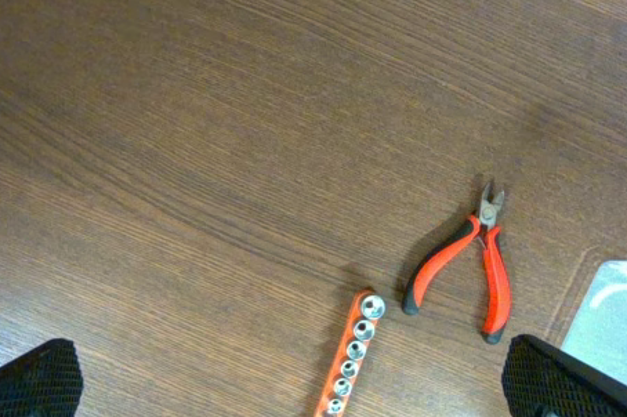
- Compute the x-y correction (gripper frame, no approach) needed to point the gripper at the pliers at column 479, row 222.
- Right by 13.0 centimetres; down by 8.0 centimetres
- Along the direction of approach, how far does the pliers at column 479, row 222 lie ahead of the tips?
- Approx. 20.7 centimetres
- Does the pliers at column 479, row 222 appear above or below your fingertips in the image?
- Above
